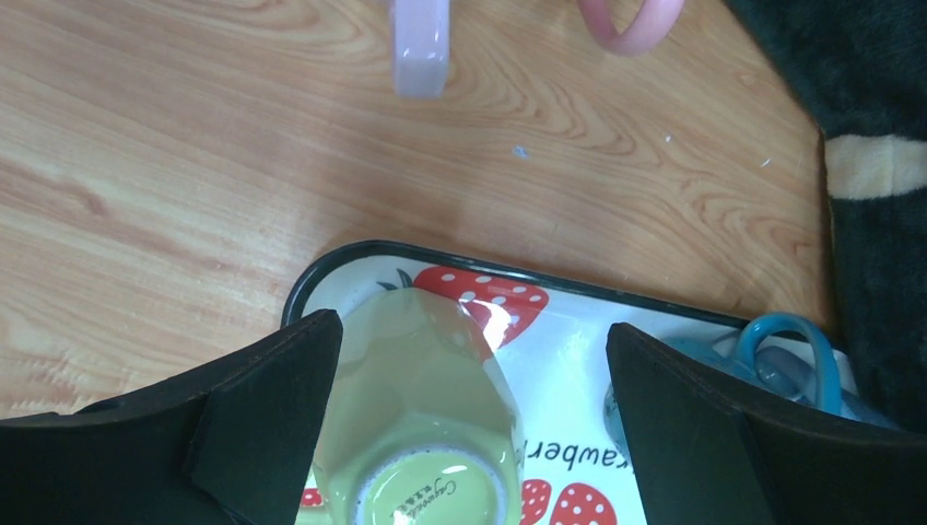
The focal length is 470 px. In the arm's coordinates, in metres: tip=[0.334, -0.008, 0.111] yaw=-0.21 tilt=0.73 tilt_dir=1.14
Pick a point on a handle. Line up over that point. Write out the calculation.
Handle: at (417, 38)
Going straight down, the gripper lands at: (437, 276)
Offset right in the image ≈ -0.017 m
Offset up in the image ≈ 0.083 m
Image right, in the arm's axes = (cos(yaw), sin(yaw)) = (cos(-0.21), sin(-0.21)) = (0.978, -0.208)
Image up, in the arm's axes = (-sin(yaw), cos(yaw)) = (0.208, 0.978)
Move = offset right · image right + offset up · image up = -0.017 · (0.978, -0.208) + 0.083 · (0.208, 0.978) = (0.001, 0.085) m
Goal = tip + move = (0.334, -0.008) + (0.001, 0.085) = (0.335, 0.077) m
Length of the move = √(0.001² + 0.085²) = 0.085 m
Lined up before moving (within 0.02 m)? 0.085 ≥ 0.02, so no
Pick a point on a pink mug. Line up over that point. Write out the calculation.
Pink mug: at (642, 35)
Going straight down, the gripper lands at: (437, 276)
Offset right in the image ≈ 0.060 m
Offset up in the image ≈ 0.095 m
Image right, in the arm's axes = (cos(yaw), sin(yaw)) = (cos(-0.21), sin(-0.21)) = (0.978, -0.208)
Image up, in the arm's axes = (-sin(yaw), cos(yaw)) = (0.208, 0.978)
Move = offset right · image right + offset up · image up = 0.060 · (0.978, -0.208) + 0.095 · (0.208, 0.978) = (0.078, 0.080) m
Goal = tip + move = (0.334, -0.008) + (0.078, 0.080) = (0.412, 0.072) m
Length of the move = √(0.078² + 0.080²) = 0.112 m
Lined up before moving (within 0.02 m)? 0.112 ≥ 0.02, so no
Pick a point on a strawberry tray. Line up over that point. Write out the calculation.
Strawberry tray: at (549, 345)
Going straight down, the gripper lands at: (437, 276)
Offset right in the image ≈ 0.064 m
Offset up in the image ≈ -0.042 m
Image right, in the arm's axes = (cos(yaw), sin(yaw)) = (cos(-0.21), sin(-0.21)) = (0.978, -0.208)
Image up, in the arm's axes = (-sin(yaw), cos(yaw)) = (0.208, 0.978)
Move = offset right · image right + offset up · image up = 0.064 · (0.978, -0.208) + (-0.042) · (0.208, 0.978) = (0.054, -0.054) m
Goal = tip + move = (0.334, -0.008) + (0.054, -0.054) = (0.388, -0.062) m
Length of the move = √(0.054² + (-0.054)²) = 0.076 m
Lined up before moving (within 0.02 m)? 0.076 ≥ 0.02, so no
